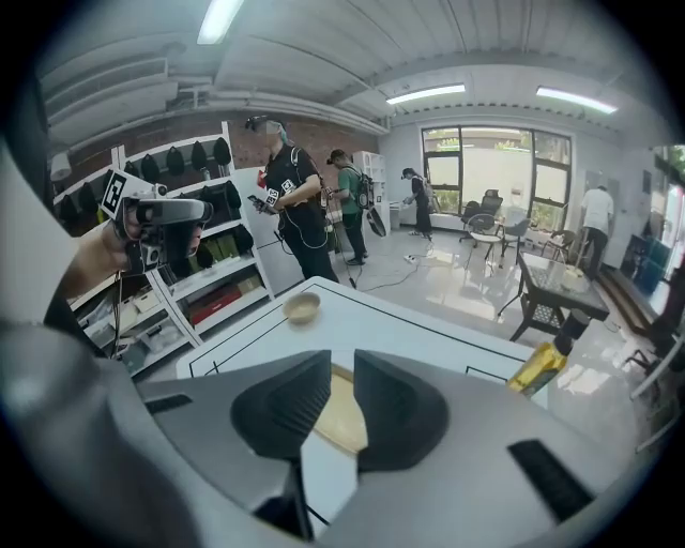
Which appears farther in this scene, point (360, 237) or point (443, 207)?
point (443, 207)

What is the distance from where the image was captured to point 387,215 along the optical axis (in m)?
3.476

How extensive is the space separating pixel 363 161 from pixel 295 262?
8.522ft

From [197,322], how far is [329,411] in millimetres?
1971

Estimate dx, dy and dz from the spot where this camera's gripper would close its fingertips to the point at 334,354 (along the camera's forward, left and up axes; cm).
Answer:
(24.5, 1.0, -14.5)

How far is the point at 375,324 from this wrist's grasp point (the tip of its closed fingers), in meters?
0.337

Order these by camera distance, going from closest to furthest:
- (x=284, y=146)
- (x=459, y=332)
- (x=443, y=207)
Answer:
(x=459, y=332) → (x=284, y=146) → (x=443, y=207)

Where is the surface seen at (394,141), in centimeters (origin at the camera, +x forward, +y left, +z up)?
(341.2, -136.9, 333.9)

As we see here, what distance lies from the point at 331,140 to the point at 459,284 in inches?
131.17

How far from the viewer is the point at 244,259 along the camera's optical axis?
160.4cm

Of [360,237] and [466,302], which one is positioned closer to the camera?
[466,302]

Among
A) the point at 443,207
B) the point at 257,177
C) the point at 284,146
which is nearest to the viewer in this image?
the point at 284,146

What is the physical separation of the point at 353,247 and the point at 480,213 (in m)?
2.857

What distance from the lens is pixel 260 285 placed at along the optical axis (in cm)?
193.6

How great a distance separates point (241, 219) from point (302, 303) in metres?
1.390

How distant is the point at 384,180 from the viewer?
3.714 m

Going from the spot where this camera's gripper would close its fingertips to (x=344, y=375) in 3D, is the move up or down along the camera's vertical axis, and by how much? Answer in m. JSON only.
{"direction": "down", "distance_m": 0.150}

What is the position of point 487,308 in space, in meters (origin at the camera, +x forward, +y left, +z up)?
(1.320, -1.528, -0.404)

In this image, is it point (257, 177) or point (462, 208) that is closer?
point (257, 177)

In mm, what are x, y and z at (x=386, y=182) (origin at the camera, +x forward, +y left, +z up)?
(4073, -1261, 2450)

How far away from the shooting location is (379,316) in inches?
17.37

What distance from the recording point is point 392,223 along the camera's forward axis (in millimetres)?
4012

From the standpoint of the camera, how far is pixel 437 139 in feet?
9.549

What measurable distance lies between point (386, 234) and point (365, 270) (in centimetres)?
171.9

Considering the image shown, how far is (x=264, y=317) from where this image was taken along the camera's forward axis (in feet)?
1.613

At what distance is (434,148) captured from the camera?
3.070 m

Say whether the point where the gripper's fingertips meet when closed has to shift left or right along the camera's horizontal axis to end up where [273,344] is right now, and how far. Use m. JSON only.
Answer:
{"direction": "left", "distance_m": 0.176}
